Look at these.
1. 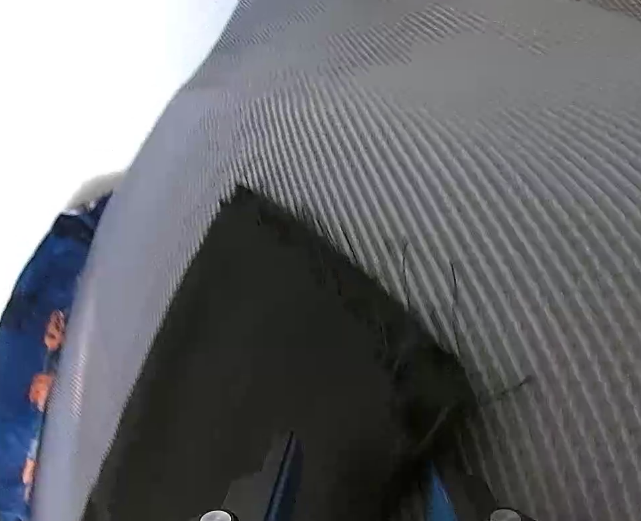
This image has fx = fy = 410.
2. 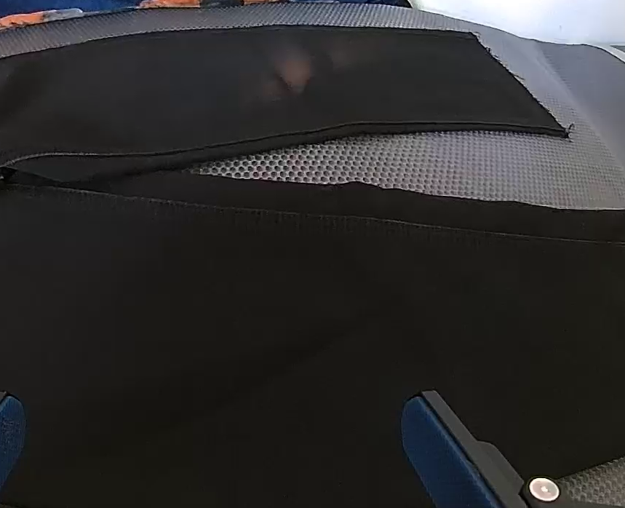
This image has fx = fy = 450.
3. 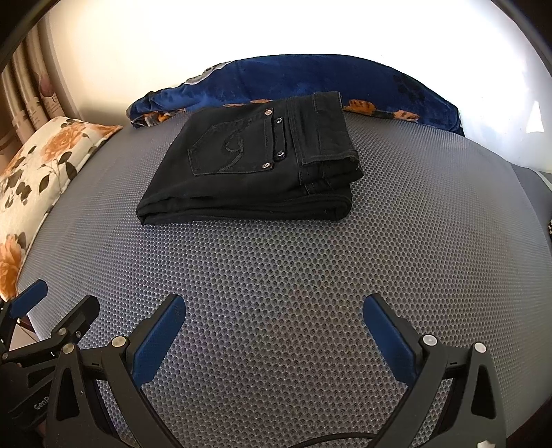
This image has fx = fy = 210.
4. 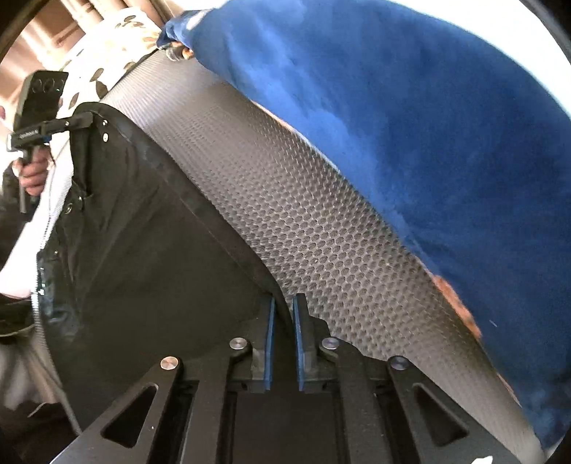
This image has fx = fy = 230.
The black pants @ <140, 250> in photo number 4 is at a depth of 15.1 centimeters.
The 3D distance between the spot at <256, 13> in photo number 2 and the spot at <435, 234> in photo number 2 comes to 32.5 centimeters.
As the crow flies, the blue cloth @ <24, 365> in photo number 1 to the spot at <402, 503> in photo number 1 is 58.5 centimeters.
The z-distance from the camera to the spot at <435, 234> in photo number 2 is 27.9 centimeters.
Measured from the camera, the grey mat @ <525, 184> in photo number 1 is 12.8 centimeters away.
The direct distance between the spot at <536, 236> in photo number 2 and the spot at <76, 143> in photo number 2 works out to 33.6 centimeters.
